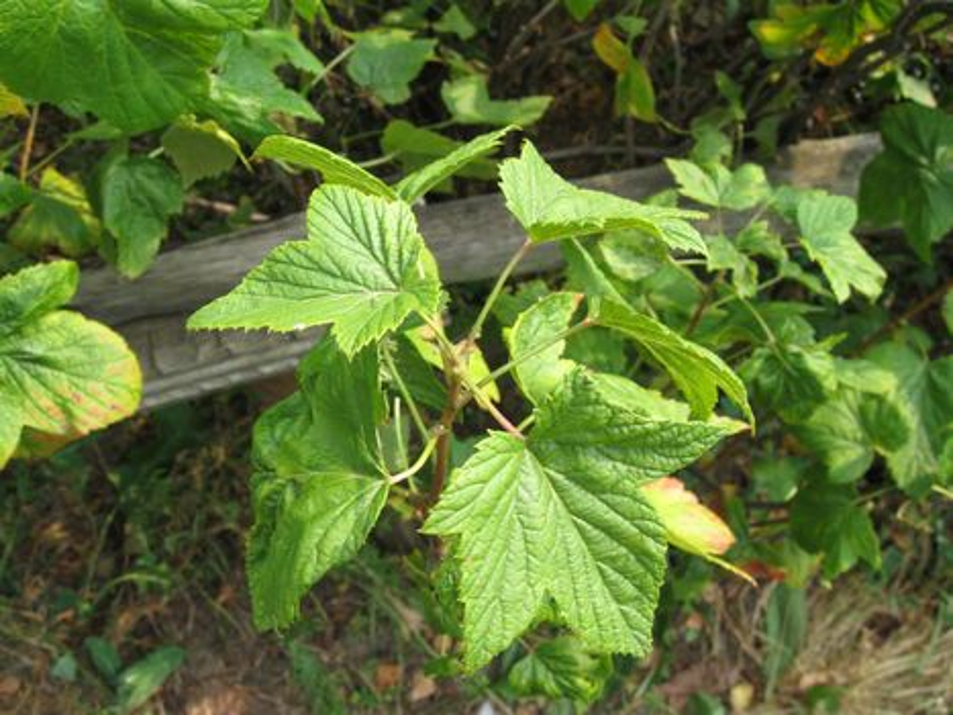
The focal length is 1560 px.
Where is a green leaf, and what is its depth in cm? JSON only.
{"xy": [566, 521], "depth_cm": 52.8}
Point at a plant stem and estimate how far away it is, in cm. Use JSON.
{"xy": [535, 352], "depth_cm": 56.2}
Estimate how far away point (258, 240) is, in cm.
83.4
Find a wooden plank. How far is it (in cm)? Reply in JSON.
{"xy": [441, 227], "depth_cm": 86.2}
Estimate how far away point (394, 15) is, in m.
0.924
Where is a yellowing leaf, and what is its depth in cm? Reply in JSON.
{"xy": [688, 517], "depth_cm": 63.1}
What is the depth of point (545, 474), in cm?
53.3
